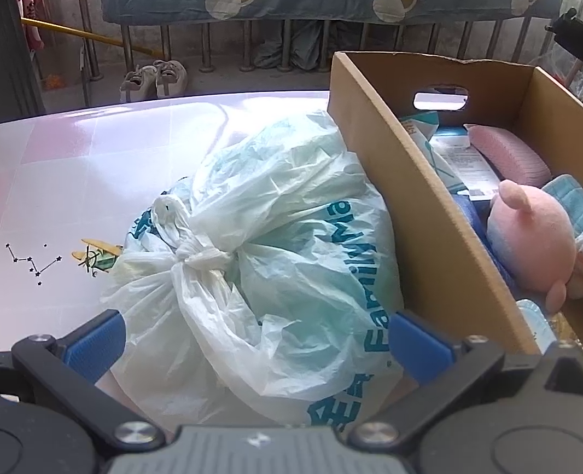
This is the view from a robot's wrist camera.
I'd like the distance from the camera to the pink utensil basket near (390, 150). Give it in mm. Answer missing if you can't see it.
missing
Point to the cardboard box, then give the depth in mm. Answer missing if you can't see it.
(411, 195), 267 mm
How far from the camera would you say the pink table near (56, 168) is (mm)? Answer missing if you can't see it.
roughly 415 mm
How far off is the knotted plastic bag near (269, 260) from whoever took this picture (mm)? Answer missing if you can't see it.
roughly 243 mm
